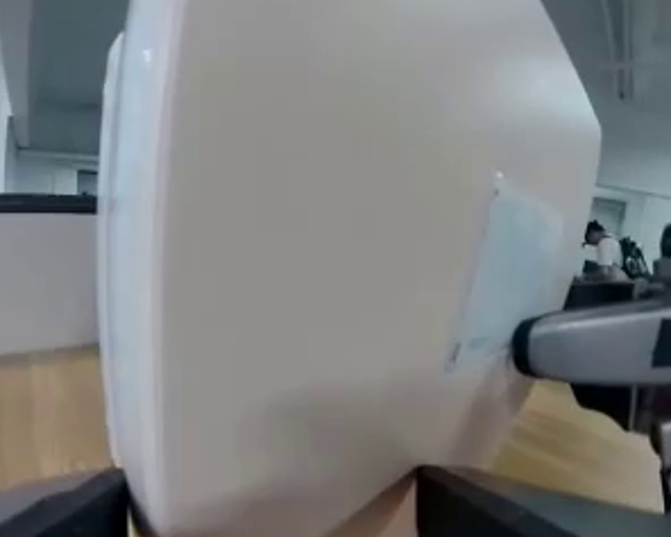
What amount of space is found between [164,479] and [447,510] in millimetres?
87

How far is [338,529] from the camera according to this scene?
0.320 ft

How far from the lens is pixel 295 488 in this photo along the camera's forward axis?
0.081 metres

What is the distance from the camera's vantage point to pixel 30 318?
0.416 m

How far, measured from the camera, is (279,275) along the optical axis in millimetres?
63

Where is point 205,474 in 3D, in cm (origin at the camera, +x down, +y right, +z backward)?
(4.6, -2.8, -6.3)

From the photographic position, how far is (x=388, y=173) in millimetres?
75

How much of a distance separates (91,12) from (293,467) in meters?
4.740

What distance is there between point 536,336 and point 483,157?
7.3 centimetres

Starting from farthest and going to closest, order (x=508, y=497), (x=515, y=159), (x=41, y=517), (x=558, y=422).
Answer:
1. (x=558, y=422)
2. (x=515, y=159)
3. (x=508, y=497)
4. (x=41, y=517)

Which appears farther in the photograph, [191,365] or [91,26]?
[91,26]

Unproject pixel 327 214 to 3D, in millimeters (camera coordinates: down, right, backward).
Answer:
(-11, -1, -67)

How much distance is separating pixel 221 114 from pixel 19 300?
597mm

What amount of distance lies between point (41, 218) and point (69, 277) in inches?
4.25

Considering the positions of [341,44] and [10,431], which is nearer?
[341,44]

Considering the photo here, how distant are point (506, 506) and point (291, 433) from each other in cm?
6.1

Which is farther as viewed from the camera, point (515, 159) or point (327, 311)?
point (515, 159)

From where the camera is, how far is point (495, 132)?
0.103m

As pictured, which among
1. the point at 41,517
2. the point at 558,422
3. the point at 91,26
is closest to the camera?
the point at 41,517

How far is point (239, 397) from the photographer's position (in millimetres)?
64

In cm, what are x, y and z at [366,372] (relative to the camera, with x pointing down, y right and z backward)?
(2.7, 0.8, -8.7)

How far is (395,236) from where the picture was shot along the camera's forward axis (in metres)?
0.081

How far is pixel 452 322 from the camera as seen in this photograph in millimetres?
107
